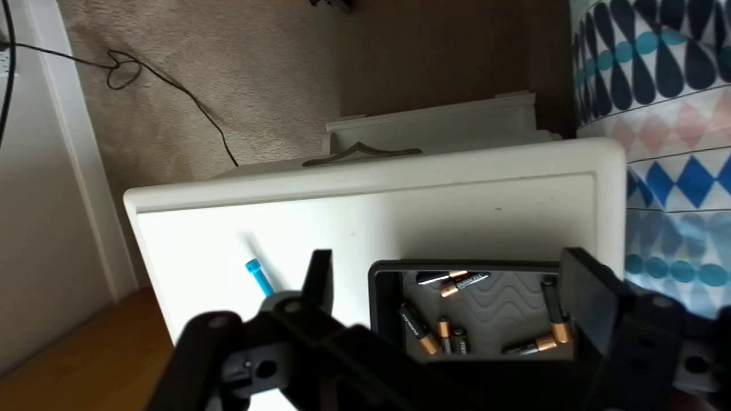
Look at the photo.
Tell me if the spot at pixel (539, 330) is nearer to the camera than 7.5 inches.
no
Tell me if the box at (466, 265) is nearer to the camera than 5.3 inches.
no
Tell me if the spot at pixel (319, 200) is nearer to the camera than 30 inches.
yes
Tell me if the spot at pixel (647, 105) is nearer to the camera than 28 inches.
yes
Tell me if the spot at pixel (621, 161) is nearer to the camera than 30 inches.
yes
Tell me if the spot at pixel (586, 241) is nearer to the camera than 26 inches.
yes
